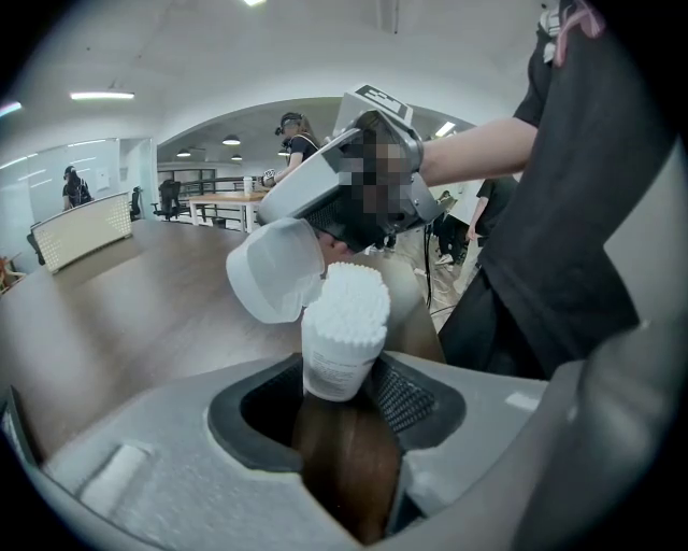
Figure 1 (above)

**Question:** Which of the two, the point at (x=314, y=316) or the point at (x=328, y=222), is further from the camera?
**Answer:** the point at (x=328, y=222)

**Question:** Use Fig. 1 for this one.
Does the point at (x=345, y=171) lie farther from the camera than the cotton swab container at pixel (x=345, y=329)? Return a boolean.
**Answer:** true

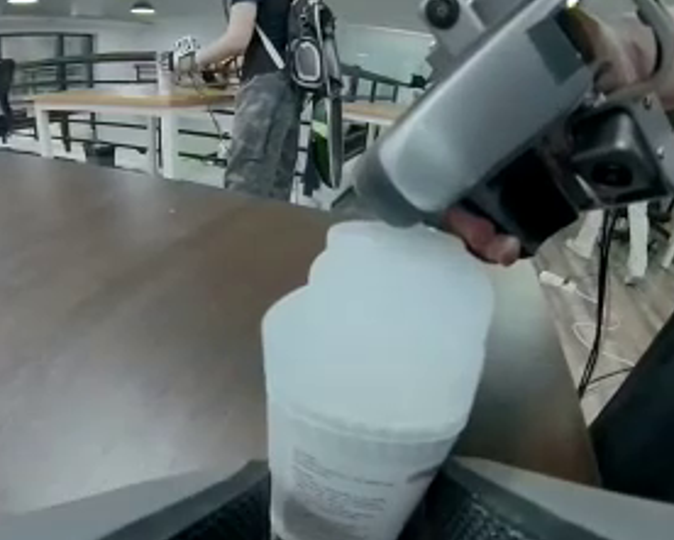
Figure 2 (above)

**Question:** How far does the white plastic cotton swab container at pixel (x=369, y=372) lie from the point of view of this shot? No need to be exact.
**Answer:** around 0.08 meters

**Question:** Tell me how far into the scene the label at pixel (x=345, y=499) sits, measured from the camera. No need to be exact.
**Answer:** around 0.09 meters

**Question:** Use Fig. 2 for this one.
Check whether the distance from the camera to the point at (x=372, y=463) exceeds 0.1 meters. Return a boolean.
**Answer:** false

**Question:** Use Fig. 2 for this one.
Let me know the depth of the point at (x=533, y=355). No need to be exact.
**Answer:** around 0.19 meters

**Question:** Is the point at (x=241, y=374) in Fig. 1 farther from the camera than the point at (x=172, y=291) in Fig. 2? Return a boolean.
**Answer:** false

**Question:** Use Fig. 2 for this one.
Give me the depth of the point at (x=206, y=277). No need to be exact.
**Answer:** around 0.23 meters

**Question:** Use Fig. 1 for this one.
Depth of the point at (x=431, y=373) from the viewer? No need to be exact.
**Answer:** around 0.07 meters

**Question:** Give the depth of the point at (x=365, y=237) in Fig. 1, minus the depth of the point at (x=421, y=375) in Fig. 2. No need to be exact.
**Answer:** 0.08 meters

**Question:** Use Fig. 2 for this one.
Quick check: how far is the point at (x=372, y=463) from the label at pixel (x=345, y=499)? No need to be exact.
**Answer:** around 0.02 meters

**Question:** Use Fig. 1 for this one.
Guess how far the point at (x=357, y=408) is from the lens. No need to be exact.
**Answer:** around 0.09 meters

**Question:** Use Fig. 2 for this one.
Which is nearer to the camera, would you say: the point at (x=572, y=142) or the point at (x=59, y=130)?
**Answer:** the point at (x=572, y=142)

